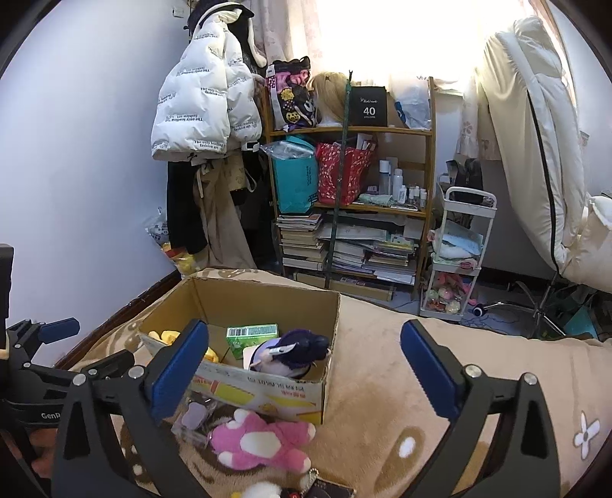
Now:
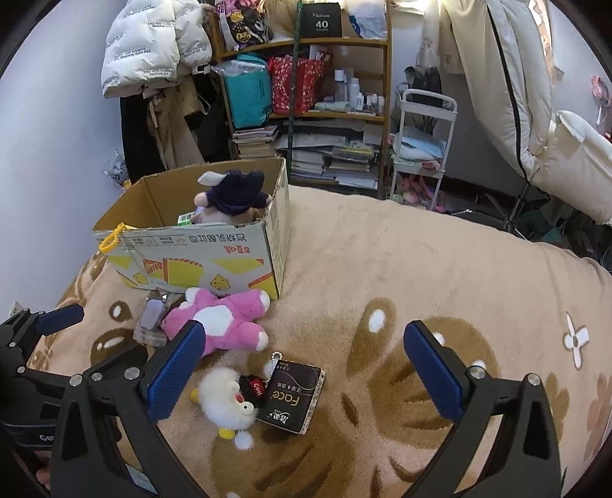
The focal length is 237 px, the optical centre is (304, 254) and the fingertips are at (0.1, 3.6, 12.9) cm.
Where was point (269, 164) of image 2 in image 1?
[325, 297]
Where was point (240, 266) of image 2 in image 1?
[292, 403]
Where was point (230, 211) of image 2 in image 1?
[292, 366]
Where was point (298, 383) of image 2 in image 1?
out of view
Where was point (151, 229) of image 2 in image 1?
[207, 361]
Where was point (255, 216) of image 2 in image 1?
[314, 372]
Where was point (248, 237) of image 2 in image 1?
[306, 390]
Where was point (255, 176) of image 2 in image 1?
[321, 344]
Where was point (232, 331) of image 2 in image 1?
[280, 457]
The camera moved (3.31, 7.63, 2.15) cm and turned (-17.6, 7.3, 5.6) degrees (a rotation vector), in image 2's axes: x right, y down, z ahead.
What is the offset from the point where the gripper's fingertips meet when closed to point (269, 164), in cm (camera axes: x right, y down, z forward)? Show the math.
Same point in image 1: (325, 297)
Lens distortion: too large to triangulate
Depth ≈ 29.3 cm
Right of the camera ≈ -4.6 cm
Down from the camera ≈ -11.7 cm
Offset = (right, down, depth) - fingertips = (-4.6, -11.7, 29.3) - (0.1, 3.6, 12.9) = (-4.7, -15.3, 16.4) cm
Between the fingers? no
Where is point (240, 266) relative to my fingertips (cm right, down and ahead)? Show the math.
Same point in image 1: (292, 403)
Lens distortion: too large to triangulate
Depth ≈ 22.9 cm
Right of the camera ≈ -6.4 cm
Down from the camera ≈ 1.2 cm
Offset = (right, down, depth) - fingertips = (-6.4, 1.2, 22.9) - (0.1, 3.6, 12.9) = (-6.5, -2.4, 10.0) cm
Between the fingers? no
